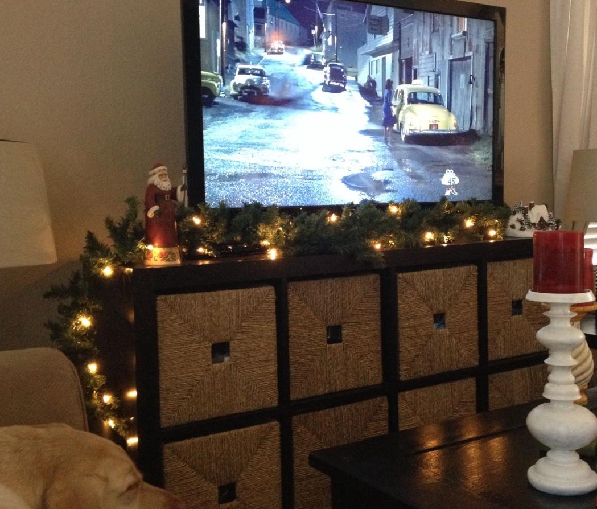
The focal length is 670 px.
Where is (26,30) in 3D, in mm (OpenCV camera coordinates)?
(-846, -697, 2122)

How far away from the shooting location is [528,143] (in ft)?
10.4

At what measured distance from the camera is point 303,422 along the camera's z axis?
2.00 meters

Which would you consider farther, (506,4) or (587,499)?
(506,4)

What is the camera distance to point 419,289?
2.20 metres

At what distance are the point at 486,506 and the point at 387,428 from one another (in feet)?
3.62

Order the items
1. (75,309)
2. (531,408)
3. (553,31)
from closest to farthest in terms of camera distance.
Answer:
1. (531,408)
2. (75,309)
3. (553,31)

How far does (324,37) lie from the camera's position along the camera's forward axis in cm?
229

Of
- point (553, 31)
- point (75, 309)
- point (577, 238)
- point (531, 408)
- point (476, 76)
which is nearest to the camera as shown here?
point (577, 238)

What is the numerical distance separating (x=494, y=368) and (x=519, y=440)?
106 cm

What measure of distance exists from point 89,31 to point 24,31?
0.20 metres

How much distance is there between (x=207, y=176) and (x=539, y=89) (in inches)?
74.7

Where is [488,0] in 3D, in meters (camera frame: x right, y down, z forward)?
(0.86, -1.15, 3.03)

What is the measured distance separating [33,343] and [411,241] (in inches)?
49.4

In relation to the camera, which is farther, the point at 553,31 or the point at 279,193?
the point at 553,31

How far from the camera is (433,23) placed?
8.27 ft

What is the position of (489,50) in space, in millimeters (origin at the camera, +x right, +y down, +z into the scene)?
(760, -811, 2656)

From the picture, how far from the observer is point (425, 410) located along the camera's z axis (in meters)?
2.23

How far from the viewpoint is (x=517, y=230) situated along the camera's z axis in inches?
100

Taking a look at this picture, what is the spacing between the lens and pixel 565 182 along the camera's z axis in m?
3.14

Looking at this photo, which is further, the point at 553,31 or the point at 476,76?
the point at 553,31

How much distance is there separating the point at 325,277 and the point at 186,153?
57cm

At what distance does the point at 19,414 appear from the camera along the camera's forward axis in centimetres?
114
